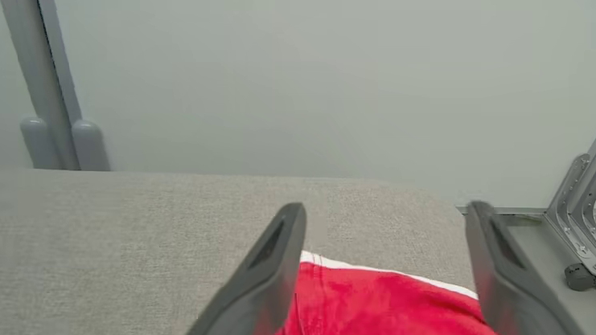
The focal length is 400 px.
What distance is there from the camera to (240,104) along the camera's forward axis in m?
0.691

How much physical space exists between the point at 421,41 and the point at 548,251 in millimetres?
604

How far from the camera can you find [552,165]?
792 millimetres

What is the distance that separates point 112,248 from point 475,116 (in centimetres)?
63.9

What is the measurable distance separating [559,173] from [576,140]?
0.284 ft

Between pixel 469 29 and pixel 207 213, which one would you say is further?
pixel 469 29

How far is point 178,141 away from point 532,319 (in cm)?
71.1

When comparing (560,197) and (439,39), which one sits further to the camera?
(560,197)

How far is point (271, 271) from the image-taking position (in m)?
0.082

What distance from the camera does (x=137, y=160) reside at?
749 mm

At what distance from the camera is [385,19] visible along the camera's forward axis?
0.614 meters

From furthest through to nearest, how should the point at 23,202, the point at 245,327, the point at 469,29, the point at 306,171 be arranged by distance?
the point at 306,171 → the point at 469,29 → the point at 23,202 → the point at 245,327

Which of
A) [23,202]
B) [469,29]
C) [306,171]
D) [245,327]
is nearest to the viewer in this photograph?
[245,327]

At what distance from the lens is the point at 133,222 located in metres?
0.330

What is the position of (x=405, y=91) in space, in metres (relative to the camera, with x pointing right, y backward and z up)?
(0.187, -0.681, 0.135)

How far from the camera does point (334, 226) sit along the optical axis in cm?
34.4

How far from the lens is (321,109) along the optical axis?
698mm

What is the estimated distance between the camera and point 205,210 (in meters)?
0.351

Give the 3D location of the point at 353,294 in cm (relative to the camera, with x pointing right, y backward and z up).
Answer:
(3.1, -22.1, -7.2)

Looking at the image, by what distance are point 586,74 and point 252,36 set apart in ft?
2.006

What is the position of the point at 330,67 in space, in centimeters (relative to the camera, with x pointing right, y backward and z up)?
(5.2, -65.6, 16.4)

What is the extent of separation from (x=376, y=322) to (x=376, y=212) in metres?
0.166

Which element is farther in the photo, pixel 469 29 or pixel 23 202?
pixel 469 29
